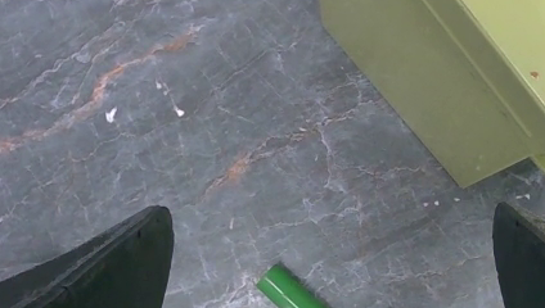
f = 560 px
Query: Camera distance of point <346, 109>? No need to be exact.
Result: 15 in
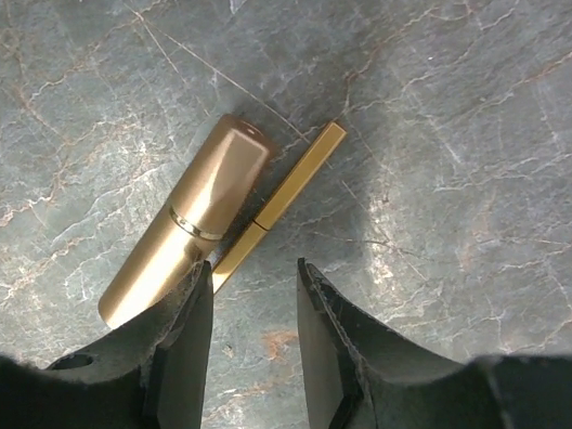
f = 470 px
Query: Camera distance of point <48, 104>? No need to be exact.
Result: 6 in
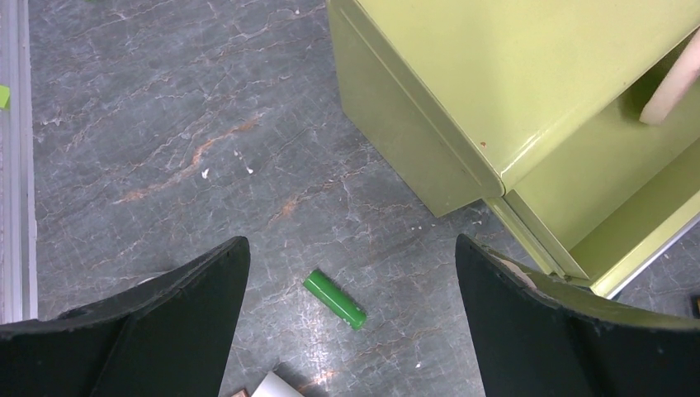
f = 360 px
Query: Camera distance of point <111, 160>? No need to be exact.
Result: 15 in
